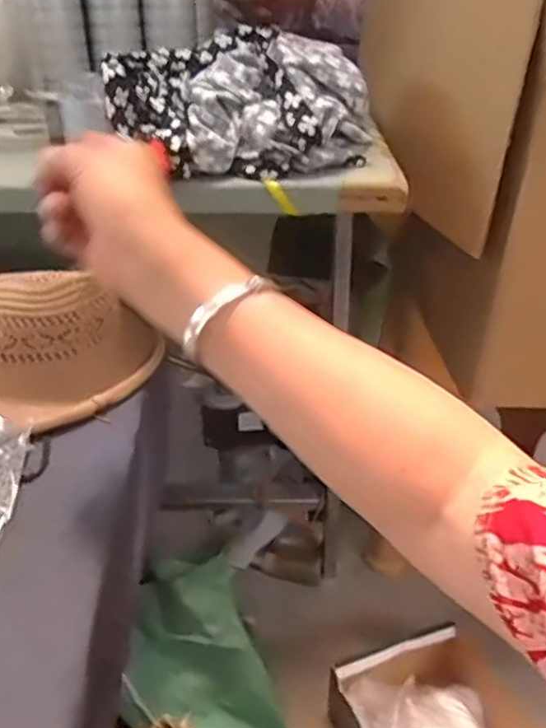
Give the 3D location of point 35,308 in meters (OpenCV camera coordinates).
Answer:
(-0.199, -0.047, 0.551)

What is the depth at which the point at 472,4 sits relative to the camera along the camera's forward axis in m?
0.584

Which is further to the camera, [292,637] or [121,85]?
[292,637]

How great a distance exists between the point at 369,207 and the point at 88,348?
27.9 centimetres

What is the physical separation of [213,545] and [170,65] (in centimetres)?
75.1

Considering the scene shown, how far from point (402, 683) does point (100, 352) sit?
0.600 m

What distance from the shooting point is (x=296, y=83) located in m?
0.577

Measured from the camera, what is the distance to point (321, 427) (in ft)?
1.114

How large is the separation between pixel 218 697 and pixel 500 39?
2.453ft

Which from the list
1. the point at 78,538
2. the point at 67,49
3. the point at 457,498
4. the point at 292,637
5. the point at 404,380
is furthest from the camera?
the point at 292,637

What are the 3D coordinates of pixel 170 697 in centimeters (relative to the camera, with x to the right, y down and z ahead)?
(-11.8, 38.4, 76.1)

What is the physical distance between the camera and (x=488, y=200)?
1.921ft

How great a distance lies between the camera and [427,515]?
1.070 ft

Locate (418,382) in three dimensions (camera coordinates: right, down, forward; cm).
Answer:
(7.7, 1.0, 34.8)

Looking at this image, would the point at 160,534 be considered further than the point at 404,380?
Yes

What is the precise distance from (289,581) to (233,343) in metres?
0.800

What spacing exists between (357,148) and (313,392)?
1.130ft

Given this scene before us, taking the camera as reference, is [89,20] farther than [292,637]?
No

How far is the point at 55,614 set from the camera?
42.3cm

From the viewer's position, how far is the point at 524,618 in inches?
10.60

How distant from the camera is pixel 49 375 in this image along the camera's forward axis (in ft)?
1.906

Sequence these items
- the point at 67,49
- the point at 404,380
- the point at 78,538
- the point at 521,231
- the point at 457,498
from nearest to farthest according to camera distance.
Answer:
the point at 457,498 → the point at 404,380 → the point at 78,538 → the point at 521,231 → the point at 67,49

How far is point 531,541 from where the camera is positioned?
25.7 cm
